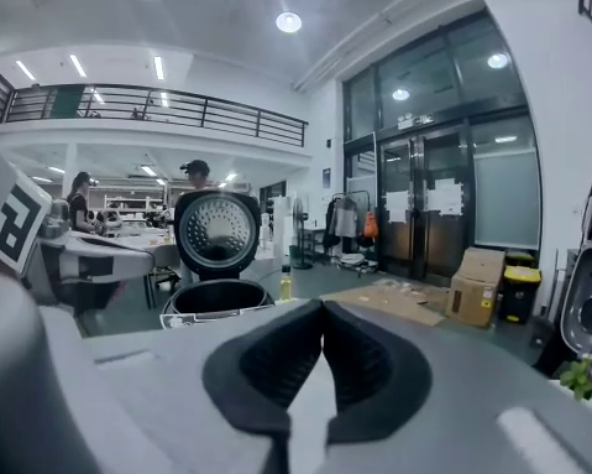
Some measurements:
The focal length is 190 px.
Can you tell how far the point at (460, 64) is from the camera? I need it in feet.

4.9 feet

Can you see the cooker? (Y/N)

Y

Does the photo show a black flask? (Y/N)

N

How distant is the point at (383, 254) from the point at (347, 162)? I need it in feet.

7.4 feet

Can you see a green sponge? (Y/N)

N

